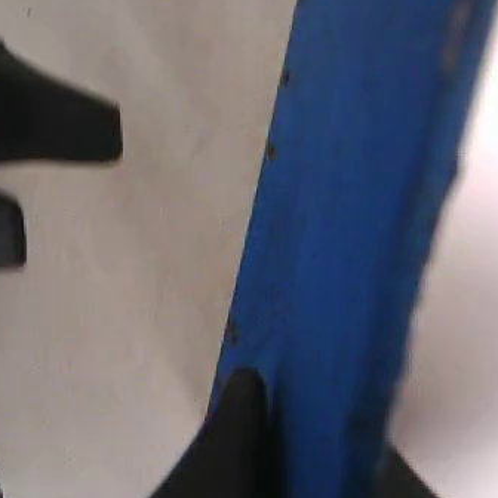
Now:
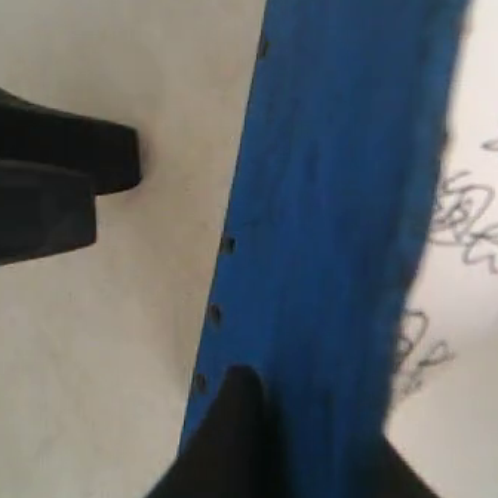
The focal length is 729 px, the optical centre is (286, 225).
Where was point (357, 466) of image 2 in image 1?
on the gripper
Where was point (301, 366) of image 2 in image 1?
on the gripper
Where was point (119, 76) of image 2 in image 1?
out of view
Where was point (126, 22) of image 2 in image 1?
out of view
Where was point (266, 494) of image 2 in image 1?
on the gripper
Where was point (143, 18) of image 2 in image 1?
out of view
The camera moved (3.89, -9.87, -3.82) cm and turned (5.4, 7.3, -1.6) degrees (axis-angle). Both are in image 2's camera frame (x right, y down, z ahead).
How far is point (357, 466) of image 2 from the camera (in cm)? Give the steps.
Match in image 1: it moves with the camera, so can't triangulate
Depth by eye ≈ 7.9 cm
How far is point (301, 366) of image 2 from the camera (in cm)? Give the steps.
Match in image 1: it moves with the camera, so can't triangulate
Depth by eye ≈ 9.3 cm
